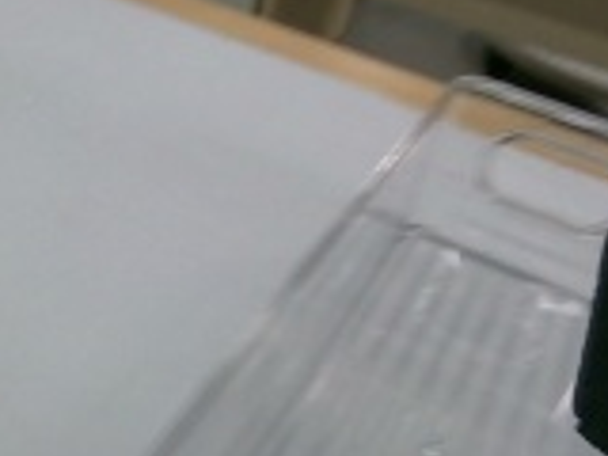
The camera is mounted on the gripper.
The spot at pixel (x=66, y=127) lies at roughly three hundred eighty-four millimetres from the camera.
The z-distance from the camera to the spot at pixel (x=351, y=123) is four hundred fifty-six millimetres.
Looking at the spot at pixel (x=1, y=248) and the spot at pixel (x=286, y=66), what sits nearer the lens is the spot at pixel (x=1, y=248).
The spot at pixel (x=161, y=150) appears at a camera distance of three hundred eighty-eight millimetres.
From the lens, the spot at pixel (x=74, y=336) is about two hundred seventy-five millimetres away.
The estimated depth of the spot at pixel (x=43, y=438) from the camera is two hundred thirty-nine millimetres.
